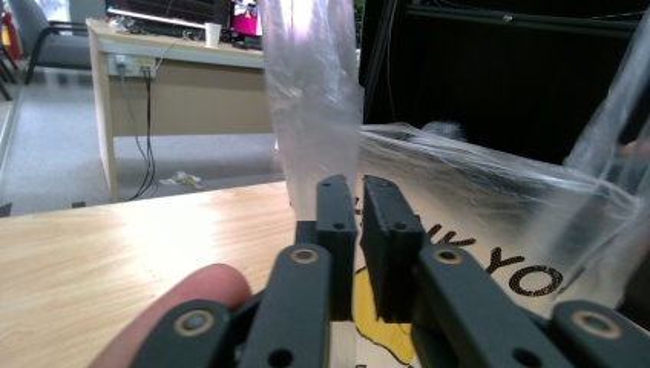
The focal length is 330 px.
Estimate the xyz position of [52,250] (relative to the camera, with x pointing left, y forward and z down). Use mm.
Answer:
(289, 350, 71)

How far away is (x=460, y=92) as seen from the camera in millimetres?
1272

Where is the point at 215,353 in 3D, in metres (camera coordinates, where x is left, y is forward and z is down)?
(0.017, 0.050, 0.026)

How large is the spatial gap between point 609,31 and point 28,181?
91.01 inches

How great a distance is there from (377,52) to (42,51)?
3.101m

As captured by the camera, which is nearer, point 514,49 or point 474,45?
point 514,49

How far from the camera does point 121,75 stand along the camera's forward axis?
4.365 feet

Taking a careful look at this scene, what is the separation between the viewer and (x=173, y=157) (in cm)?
210.6

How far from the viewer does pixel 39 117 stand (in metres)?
2.243

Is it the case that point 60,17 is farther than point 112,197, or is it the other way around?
point 60,17

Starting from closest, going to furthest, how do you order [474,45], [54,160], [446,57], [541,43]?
1. [541,43]
2. [474,45]
3. [446,57]
4. [54,160]

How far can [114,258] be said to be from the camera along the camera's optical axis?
0.356 metres

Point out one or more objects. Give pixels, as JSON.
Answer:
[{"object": "tall handle", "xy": [313, 100]}]

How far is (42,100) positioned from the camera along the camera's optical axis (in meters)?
2.534

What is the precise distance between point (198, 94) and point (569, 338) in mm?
1666

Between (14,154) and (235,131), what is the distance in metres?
1.208

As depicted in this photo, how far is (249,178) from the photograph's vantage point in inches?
80.11

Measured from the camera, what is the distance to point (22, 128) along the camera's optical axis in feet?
6.757
